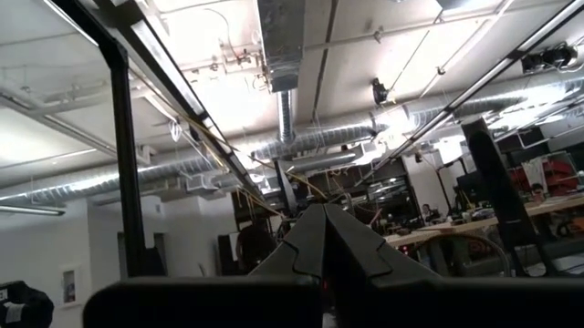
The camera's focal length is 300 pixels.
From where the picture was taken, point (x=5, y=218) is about 407 cm away.
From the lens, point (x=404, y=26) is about 309 cm away.
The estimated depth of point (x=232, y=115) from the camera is 378 cm.
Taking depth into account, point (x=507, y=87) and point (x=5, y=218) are 740 cm apart.
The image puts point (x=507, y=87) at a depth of 435 cm.
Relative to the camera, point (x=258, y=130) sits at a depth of 429 cm.
